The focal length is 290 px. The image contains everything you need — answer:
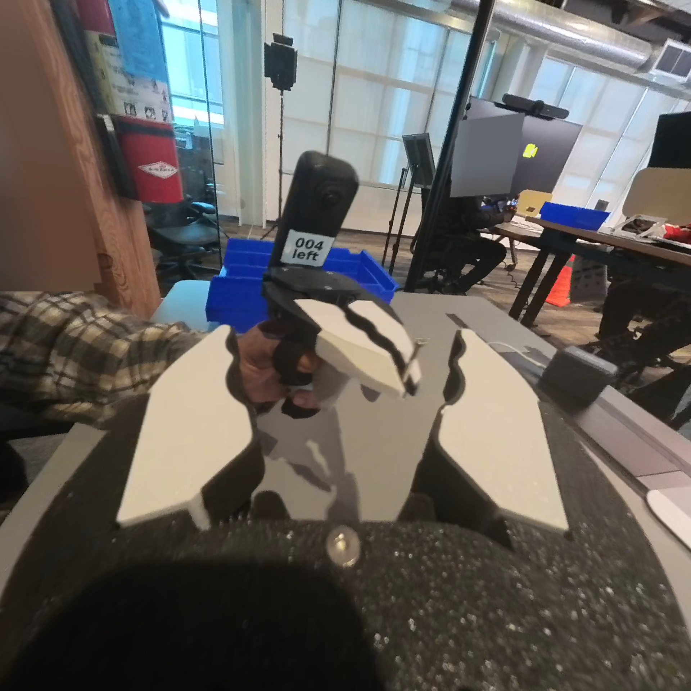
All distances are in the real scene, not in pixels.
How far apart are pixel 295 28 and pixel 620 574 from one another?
17.614 ft

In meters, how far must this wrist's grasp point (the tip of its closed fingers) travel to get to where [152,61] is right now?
0.646

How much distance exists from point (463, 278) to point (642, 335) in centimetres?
123.4

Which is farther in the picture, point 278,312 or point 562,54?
point 562,54

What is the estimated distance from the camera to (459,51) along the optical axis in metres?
3.984

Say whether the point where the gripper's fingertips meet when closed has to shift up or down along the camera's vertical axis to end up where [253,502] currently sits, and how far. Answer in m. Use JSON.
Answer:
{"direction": "down", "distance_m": 0.040}

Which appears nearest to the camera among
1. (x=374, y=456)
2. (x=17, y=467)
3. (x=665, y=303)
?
(x=374, y=456)

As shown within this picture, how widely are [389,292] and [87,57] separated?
1.996 ft

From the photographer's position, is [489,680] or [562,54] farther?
[562,54]

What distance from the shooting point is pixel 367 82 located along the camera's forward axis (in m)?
3.994

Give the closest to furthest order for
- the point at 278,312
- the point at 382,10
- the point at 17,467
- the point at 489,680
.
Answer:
the point at 489,680
the point at 278,312
the point at 17,467
the point at 382,10

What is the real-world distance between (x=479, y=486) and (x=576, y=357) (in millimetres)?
498

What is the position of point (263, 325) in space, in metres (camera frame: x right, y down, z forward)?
(-0.064, -0.016, 0.227)

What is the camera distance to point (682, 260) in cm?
119.7

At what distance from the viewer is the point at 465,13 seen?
3.339 m

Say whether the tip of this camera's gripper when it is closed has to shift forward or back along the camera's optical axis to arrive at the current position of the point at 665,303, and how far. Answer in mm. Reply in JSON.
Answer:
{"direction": "forward", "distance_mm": 1401}

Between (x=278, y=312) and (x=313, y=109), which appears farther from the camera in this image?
(x=313, y=109)

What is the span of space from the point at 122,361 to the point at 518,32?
5504mm

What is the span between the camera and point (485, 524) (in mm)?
61

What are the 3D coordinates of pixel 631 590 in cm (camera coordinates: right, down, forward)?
(4.7, 4.1, 4.8)

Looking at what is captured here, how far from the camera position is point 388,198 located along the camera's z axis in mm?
4718

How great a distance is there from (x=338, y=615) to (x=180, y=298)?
60.1 centimetres

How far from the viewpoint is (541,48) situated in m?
3.811

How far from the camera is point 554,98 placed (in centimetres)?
438.2

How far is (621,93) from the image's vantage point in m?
4.537

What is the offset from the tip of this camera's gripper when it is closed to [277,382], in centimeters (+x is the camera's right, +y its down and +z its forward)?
(-5.5, 3.9, 9.1)

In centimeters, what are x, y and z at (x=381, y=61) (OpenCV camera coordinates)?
(48.2, -383.1, 390.4)
